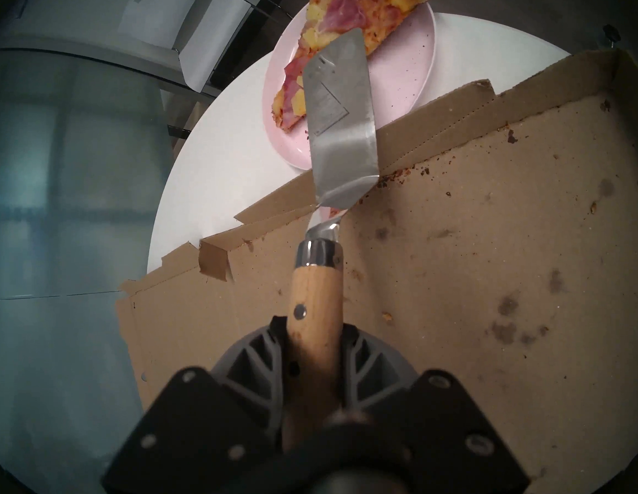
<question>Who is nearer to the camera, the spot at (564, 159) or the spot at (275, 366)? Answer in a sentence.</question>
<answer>Looking at the spot at (564, 159) and the spot at (275, 366), what sits nearer the lens is the spot at (275, 366).</answer>
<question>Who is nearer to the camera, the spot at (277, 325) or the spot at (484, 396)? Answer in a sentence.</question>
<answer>Looking at the spot at (277, 325) and the spot at (484, 396), what sits nearer the lens is the spot at (277, 325).</answer>
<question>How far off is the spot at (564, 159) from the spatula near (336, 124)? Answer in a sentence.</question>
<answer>The vector from the spatula near (336, 124) to the spot at (564, 159) has a length of 13.8 centimeters.</answer>
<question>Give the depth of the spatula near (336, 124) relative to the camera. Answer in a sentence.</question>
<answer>In camera coordinates, the spatula near (336, 124) has a depth of 16.1 centimeters.</answer>
